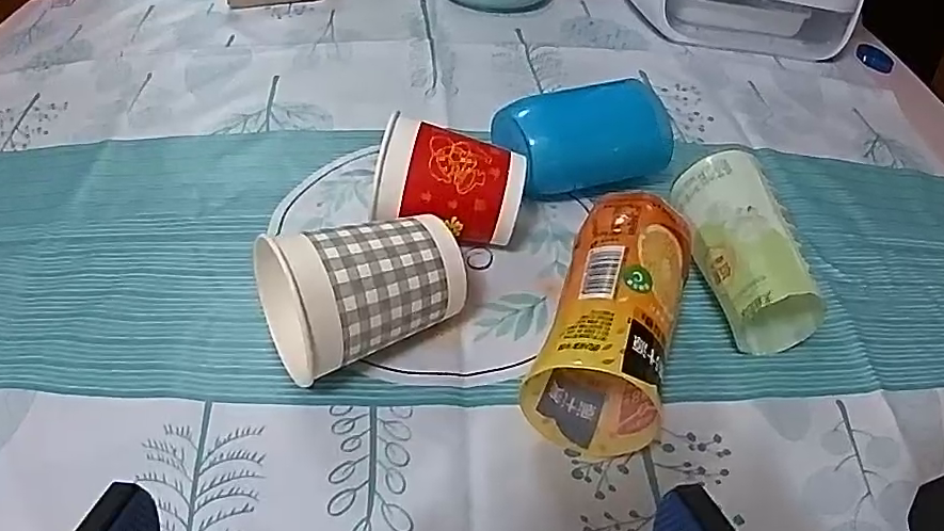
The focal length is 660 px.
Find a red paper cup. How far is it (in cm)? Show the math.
Position in the image: (434, 170)
Opposite edges: (378, 164), (520, 203)
Size in pixels = √((520 − 378)² + (203 − 164)²) = 147 px
Actual size ≈ 7.8 cm
Distance = focal length × actual size ÷ size in pixels = 660 × 7.8 ÷ 147 = 35.0 cm
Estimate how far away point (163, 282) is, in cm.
36.7
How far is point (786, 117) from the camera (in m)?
0.491
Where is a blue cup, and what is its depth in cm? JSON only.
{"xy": [612, 131], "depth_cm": 37.8}
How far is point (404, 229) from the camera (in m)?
0.308
